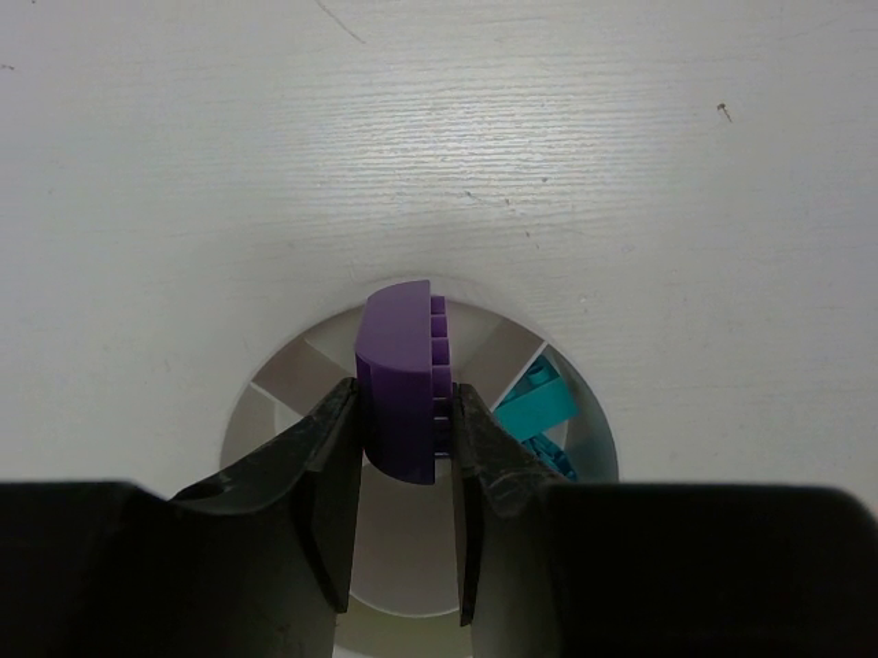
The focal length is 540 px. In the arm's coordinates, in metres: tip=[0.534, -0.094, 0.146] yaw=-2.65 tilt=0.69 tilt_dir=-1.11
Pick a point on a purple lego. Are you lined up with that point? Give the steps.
Purple lego: at (398, 363)
Spot straight below the gripper: (409, 394)
Error right in the image: about -0.002 m
Error up in the image: about 0.011 m
Image right, in the arm's axes = (cos(yaw), sin(yaw)) = (cos(-2.65), sin(-2.65)) = (-0.882, -0.472)
Image up, in the arm's axes = (-sin(yaw), cos(yaw)) = (0.472, -0.882)
Move = error right * image right + error up * image up = -0.002 * (-0.882, -0.472) + 0.011 * (0.472, -0.882) = (0.007, -0.009) m
New position = tip + move = (0.534, -0.094) + (0.007, -0.009) = (0.541, -0.103) m
Length of the move = sqrt(0.007^2 + (-0.009)^2) = 0.011 m
Lined up (within 0.02 m)? 0.011 < 0.02, so yes
